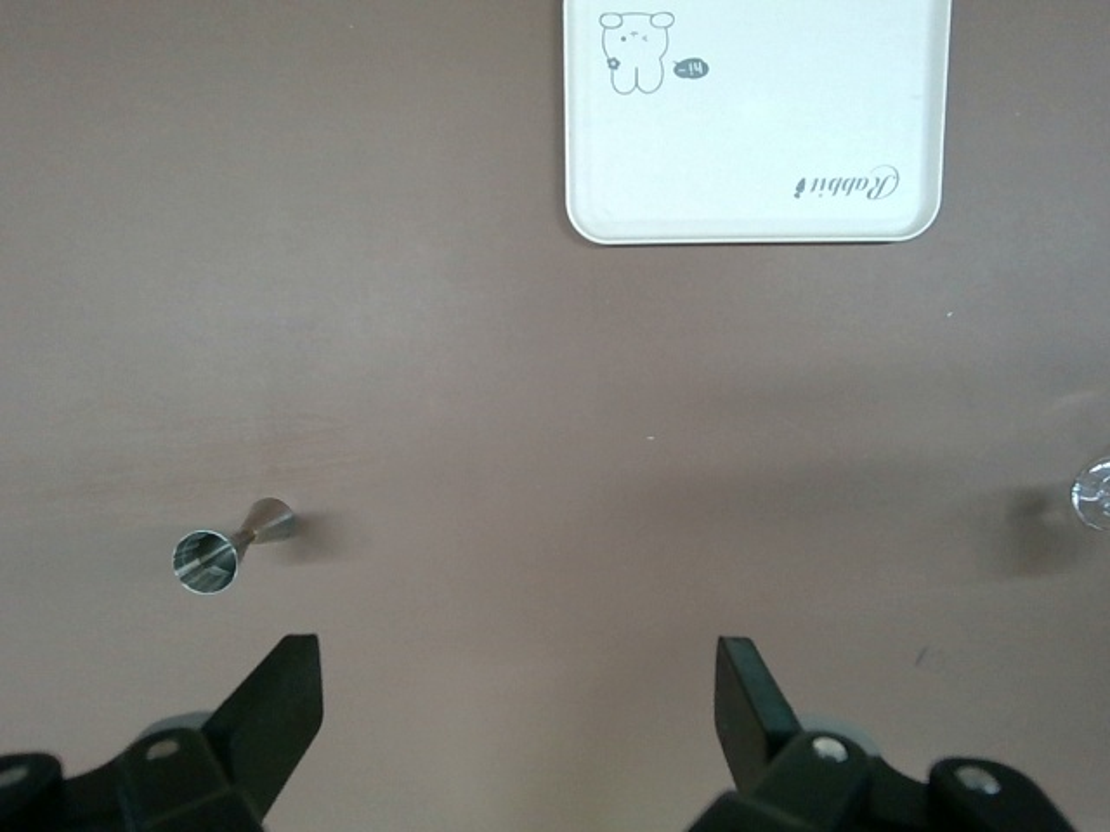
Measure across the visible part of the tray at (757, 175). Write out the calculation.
Physical size ~ 31.2 cm
Opposite edges: (564, 123), (944, 123)
Size in the image = 944 - 564 = 380 px
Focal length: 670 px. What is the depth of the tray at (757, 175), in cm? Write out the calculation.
Depth = focal length * physical size / size in the image = 670 * 31.2 / 380 = 55.0 cm
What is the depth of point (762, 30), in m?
0.54
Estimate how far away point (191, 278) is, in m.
0.56
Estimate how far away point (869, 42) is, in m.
0.54
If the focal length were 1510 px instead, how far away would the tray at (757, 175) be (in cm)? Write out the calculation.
Depth = focal length * physical size / size in the image = 1510 * 31.2 / 380 = 124.0 cm
